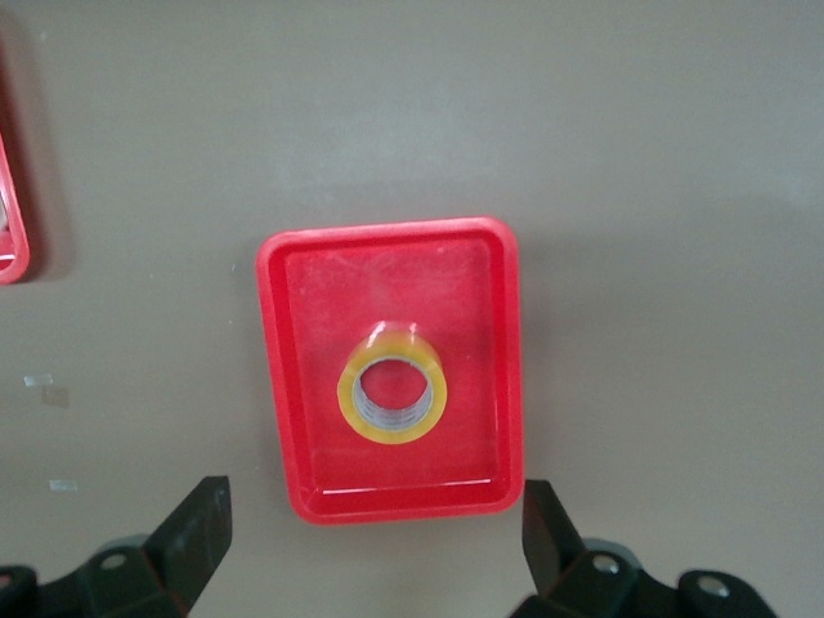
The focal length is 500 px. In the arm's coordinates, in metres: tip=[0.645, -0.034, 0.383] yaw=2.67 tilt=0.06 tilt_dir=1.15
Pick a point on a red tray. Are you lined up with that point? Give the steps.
Red tray: at (416, 296)
Spot straight below the gripper: (400, 304)
Gap right in the image ≈ 0.017 m
Gap up in the image ≈ 0.008 m
Image right, in the arm's axes = (cos(yaw), sin(yaw)) = (cos(2.67), sin(2.67)) = (-0.891, 0.454)
Image up, in the arm's axes = (-sin(yaw), cos(yaw)) = (-0.454, -0.891)
Move = gap right × image right + gap up × image up = 0.017 × (-0.891, 0.454) + 0.008 × (-0.454, -0.891) = (-0.019, 0.001) m
Goal = tip + move = (0.645, -0.034) + (-0.019, 0.001) = (0.626, -0.033) m
Length of the move = √((-0.019)² + 0.001²) = 0.019 m
Lined up (within 0.02 m)? 0.019 < 0.02, so yes
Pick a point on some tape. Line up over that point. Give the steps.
Tape: at (388, 425)
Spot straight below the gripper: (400, 304)
Gap right in the image ≈ -0.015 m
Gap up in the image ≈ -0.125 m
Image right, in the arm's axes = (cos(yaw), sin(yaw)) = (cos(2.67), sin(2.67)) = (-0.891, 0.454)
Image up, in the arm's axes = (-sin(yaw), cos(yaw)) = (-0.454, -0.891)
Move = gap right × image right + gap up × image up = -0.015 × (-0.891, 0.454) + (-0.125) × (-0.454, -0.891) = (0.070, 0.105) m
Goal = tip + move = (0.645, -0.034) + (0.070, 0.105) = (0.715, 0.071) m
Length of the move = √(0.070² + 0.105²) = 0.126 m
Already lined up (within 0.02 m)? 0.126 ≥ 0.02, so no
